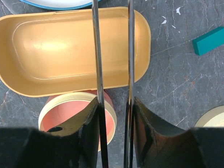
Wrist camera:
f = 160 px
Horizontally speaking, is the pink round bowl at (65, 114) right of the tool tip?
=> No.
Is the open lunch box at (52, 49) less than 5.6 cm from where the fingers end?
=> No.
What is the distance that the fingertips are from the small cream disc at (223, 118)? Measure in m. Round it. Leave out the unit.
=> 0.30
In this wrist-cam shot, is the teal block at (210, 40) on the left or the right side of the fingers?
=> right
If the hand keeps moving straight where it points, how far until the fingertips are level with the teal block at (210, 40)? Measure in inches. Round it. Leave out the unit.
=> 5
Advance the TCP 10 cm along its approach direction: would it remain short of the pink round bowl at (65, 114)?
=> No.
